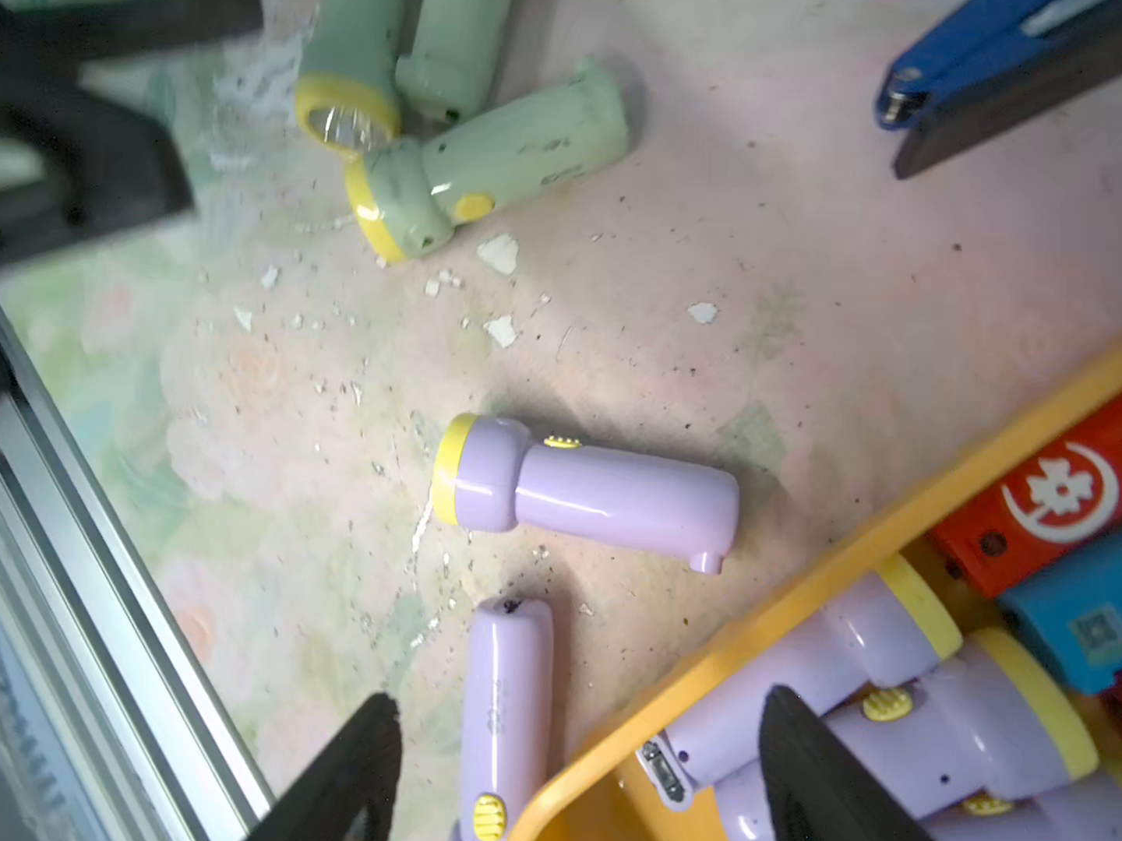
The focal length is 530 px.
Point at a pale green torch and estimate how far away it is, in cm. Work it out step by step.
Pixel: (419, 188)
Edges: (359, 220), (623, 109)
Size in the image = √((623 − 359)² + (220 − 109)²) = 286 px
Physical size ≈ 12.0 cm
Distance from the camera = focal length × physical size ÷ size in the image = 530 × 12.0 ÷ 286 = 22.2 cm
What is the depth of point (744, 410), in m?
0.236
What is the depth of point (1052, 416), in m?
0.153
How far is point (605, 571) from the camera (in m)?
0.243
